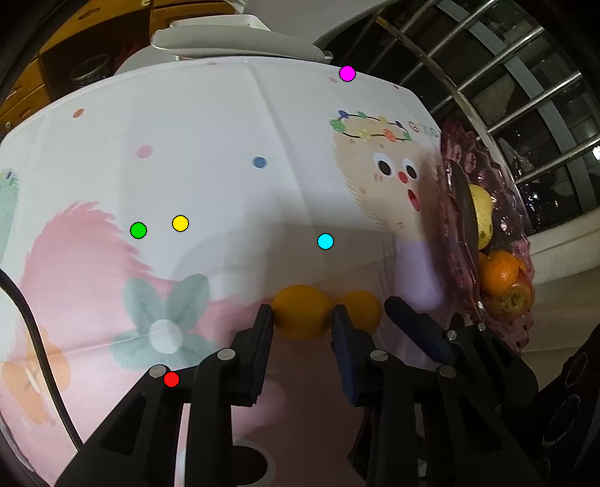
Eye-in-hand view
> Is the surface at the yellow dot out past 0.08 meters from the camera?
Yes
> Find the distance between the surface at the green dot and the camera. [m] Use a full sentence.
Seen from the camera, the surface at the green dot lies at a depth of 0.119 meters.
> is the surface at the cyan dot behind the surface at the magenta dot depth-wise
No
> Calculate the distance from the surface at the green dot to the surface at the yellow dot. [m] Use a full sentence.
The direct distance between the surface at the green dot and the surface at the yellow dot works out to 0.030 meters.
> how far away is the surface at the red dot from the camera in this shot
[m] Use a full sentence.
In this image, the depth of the surface at the red dot is roughly 0.066 meters.
